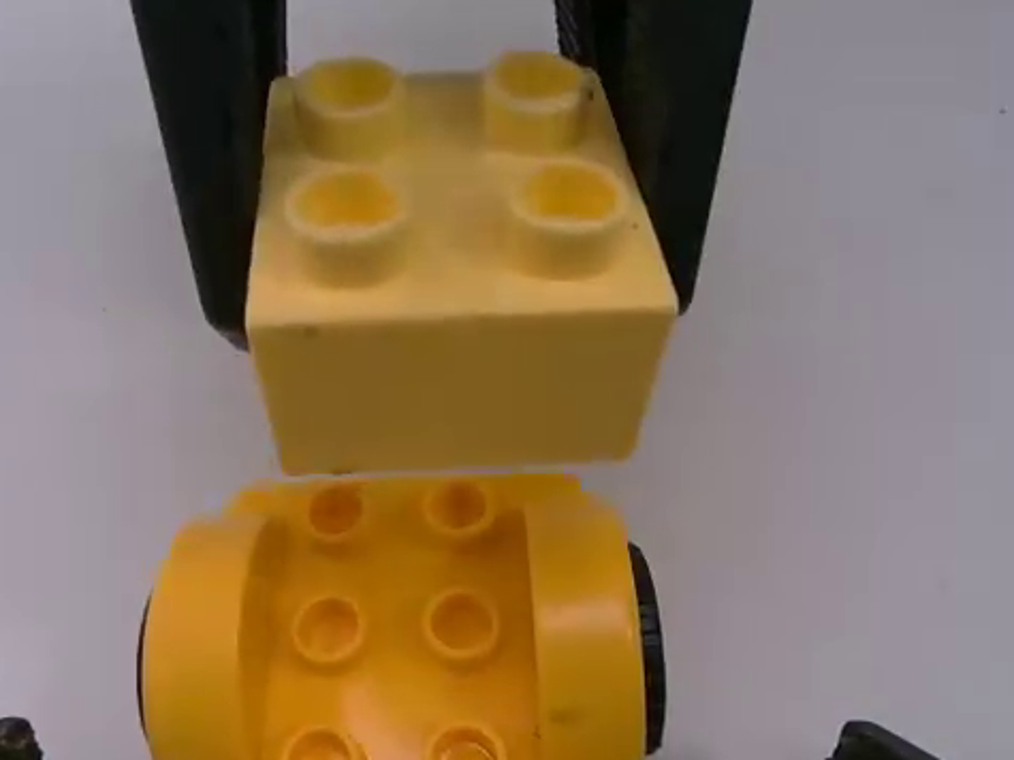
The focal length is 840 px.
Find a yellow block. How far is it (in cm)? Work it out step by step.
Location: (453, 383)
Edge pixels: (250, 270), (660, 255)
Size in the image = sqrt((660 - 250)^2 + (270 - 255)^2) = 410 px
Actual size: about 3.2 cm
Depth = focal length * actual size / size in the image = 840 * 3.2 / 410 = 6.6 cm
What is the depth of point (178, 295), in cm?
17.2
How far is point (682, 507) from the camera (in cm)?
13.4
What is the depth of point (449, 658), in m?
0.098
